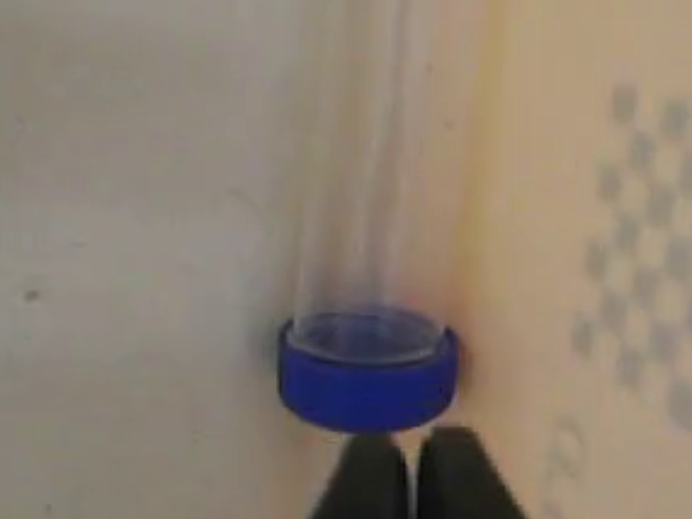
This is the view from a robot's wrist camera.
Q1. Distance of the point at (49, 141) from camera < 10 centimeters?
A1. No.

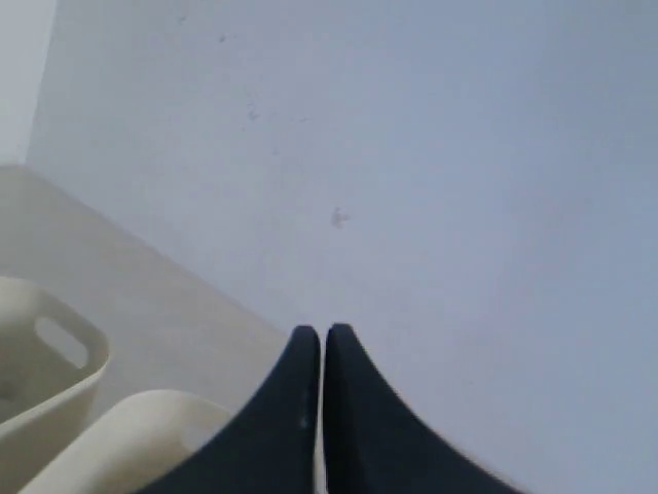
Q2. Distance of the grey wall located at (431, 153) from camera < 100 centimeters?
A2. Yes.

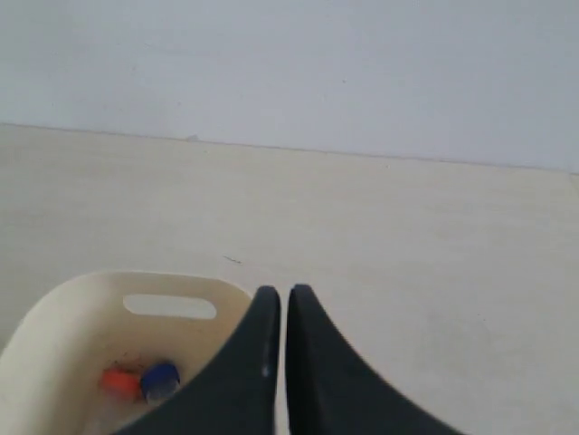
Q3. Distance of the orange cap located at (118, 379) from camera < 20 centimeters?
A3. No.

